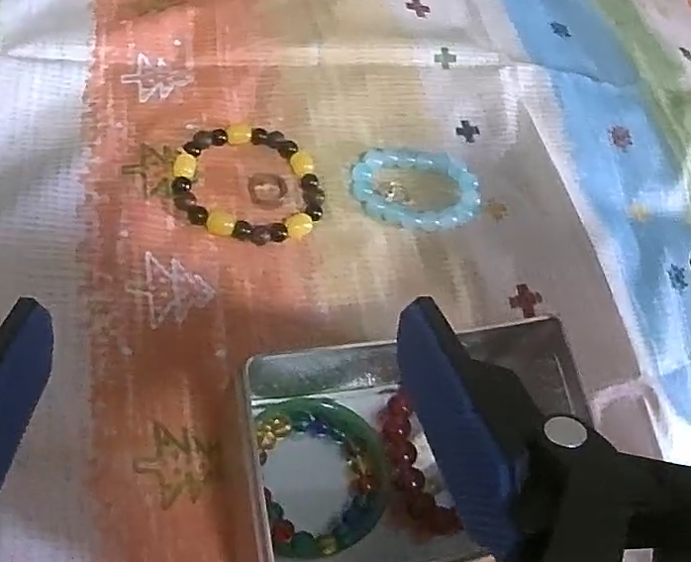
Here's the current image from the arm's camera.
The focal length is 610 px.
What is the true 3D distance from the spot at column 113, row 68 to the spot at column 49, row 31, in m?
0.052 m

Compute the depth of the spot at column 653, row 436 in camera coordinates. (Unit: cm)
30.1 cm

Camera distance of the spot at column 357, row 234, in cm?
32.5 cm

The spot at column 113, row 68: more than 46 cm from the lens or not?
Nope

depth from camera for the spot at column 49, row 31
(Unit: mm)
313 mm

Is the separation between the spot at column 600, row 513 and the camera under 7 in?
Yep

